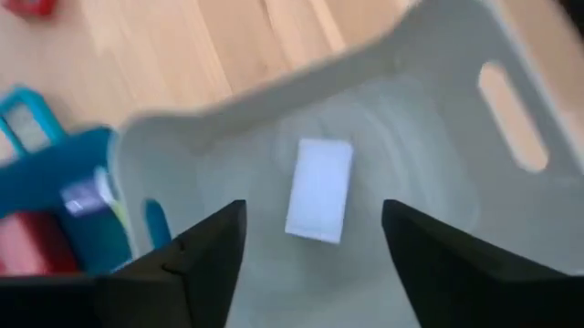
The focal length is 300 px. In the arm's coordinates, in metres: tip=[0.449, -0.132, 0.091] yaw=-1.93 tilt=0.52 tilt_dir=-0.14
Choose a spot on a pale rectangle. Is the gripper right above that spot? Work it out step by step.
Pale rectangle: pixel (318, 189)
Going straight down, the gripper lands at: (323, 209)
Error right in the picture: about -0.003 m
Error up in the picture: about 0.014 m
Picture right, in the arm's axes = (cos(yaw), sin(yaw)) = (cos(-1.93), sin(-1.93)) = (-0.352, -0.936)
Picture up, in the arm's axes = (-sin(yaw), cos(yaw)) = (0.936, -0.352)
Move = error right * picture right + error up * picture up = -0.003 * (-0.352, -0.936) + 0.014 * (0.936, -0.352) = (0.014, -0.002) m
New position = tip + move = (0.449, -0.132) + (0.014, -0.002) = (0.463, -0.134) m
Distance to move = sqrt(0.014^2 + (-0.002)^2) = 0.014 m
Lined up (within 0.02 m)? 0.014 < 0.02, so yes
